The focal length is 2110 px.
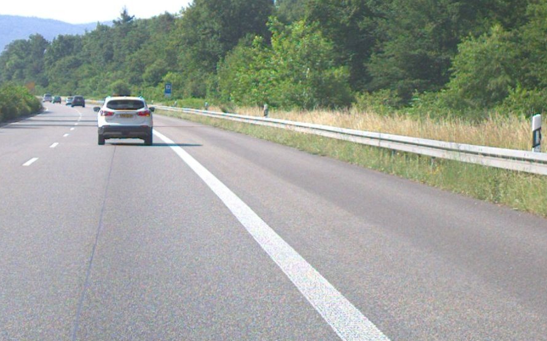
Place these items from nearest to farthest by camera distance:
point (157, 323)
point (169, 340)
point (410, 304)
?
point (169, 340), point (157, 323), point (410, 304)

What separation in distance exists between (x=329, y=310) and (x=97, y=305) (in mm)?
1648

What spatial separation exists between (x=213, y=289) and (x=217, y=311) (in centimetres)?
171

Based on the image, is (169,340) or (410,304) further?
(410,304)

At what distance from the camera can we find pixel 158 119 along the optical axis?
66.7 metres

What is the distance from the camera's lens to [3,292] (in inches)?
627

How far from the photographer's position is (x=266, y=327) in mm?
13700

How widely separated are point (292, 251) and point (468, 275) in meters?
2.66

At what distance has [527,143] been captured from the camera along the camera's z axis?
35386 millimetres

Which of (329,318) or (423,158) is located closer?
(329,318)

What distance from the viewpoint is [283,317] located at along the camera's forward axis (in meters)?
14.3

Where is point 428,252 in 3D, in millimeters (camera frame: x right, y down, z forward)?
(1492, 784, 20412)

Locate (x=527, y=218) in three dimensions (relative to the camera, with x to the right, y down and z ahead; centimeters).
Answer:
(309, 58, 2584)

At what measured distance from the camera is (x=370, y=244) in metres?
21.4

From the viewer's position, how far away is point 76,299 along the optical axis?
1539 cm

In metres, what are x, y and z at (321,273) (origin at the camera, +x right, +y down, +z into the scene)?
(0.40, 0.86, 17.92)

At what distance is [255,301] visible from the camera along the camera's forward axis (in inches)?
609

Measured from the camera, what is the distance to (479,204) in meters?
29.0

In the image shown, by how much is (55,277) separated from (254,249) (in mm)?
3617

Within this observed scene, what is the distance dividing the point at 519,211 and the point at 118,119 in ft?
131

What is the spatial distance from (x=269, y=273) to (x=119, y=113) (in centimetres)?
4949

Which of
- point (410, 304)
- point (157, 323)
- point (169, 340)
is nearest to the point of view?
point (169, 340)
